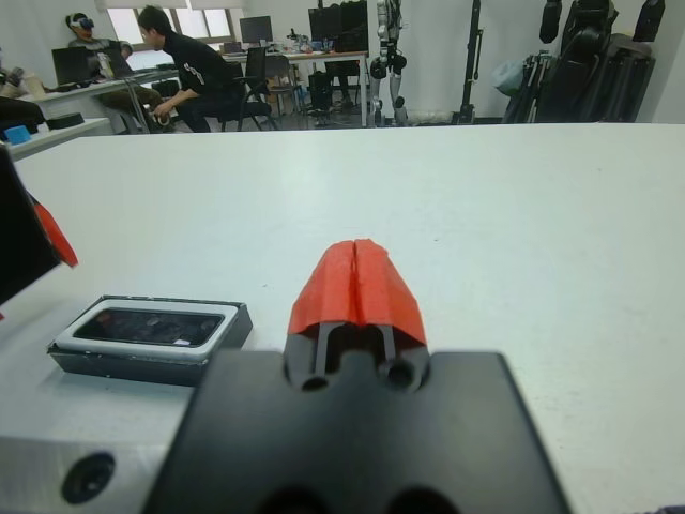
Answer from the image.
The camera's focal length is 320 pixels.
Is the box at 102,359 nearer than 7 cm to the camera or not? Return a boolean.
false

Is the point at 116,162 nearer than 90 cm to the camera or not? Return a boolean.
true

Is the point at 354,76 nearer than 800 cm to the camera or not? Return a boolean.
true

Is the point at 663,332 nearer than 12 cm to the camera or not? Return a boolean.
false

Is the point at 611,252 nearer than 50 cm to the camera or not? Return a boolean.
true

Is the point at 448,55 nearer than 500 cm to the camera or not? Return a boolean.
true

